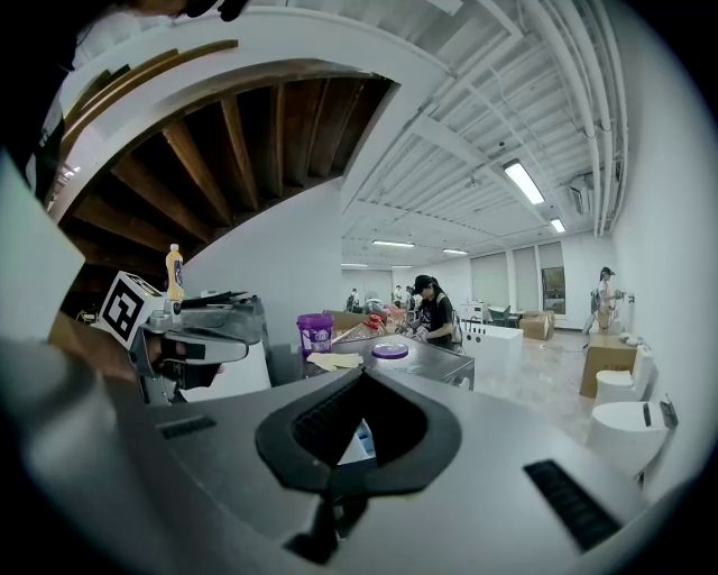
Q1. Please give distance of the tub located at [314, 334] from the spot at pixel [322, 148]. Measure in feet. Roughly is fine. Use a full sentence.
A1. As the crow flies, the tub located at [314, 334] to the spot at pixel [322, 148] is 5 ft.

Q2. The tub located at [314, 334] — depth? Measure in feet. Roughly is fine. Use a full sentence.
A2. Seen from the camera, the tub located at [314, 334] lies at a depth of 2 ft.

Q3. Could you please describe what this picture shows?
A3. A wide-angle view from a gripper shows a bright white room with people working, cluttered tables, white toilets along the right wall, and a dark wooden staircase overhead.

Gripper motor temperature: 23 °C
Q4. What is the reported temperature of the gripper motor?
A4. 23 °C

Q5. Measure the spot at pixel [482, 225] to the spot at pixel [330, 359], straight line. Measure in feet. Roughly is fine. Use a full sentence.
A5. The distance separating the spot at pixel [482, 225] and the spot at pixel [330, 359] is roughly 15 ft.

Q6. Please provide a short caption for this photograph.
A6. Gripper view of a busy workroom

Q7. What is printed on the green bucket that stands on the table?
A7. The bucket on the table is purple rather than green, and its print is too unclear to read.

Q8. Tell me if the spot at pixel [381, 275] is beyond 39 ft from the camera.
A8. No

